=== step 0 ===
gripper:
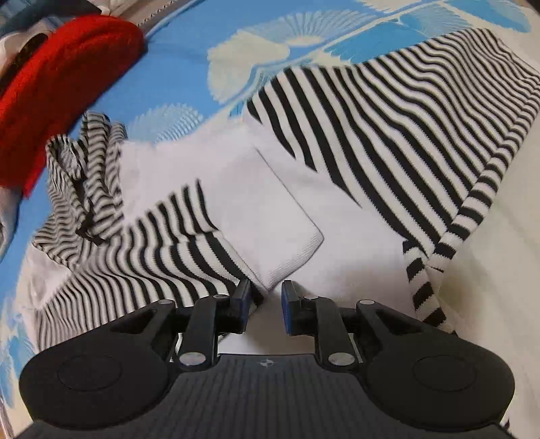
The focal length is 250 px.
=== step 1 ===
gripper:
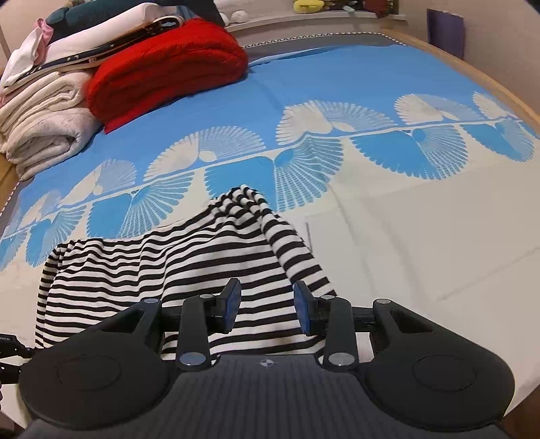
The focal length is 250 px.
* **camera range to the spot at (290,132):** 49.1 centimetres
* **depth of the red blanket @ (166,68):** 62.8 centimetres
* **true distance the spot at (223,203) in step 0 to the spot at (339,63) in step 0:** 19.5 centimetres
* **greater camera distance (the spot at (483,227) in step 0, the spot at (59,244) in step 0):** the spot at (59,244) in step 0
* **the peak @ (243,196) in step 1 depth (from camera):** 29.8 centimetres
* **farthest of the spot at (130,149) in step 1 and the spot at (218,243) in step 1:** the spot at (130,149) in step 1
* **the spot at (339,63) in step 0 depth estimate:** 22.4 centimetres
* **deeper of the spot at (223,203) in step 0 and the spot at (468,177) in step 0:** the spot at (223,203) in step 0
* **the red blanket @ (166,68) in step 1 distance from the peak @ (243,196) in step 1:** 63.4 centimetres
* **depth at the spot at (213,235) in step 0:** 19.1 centimetres
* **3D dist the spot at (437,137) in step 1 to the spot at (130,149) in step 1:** 75.7 centimetres
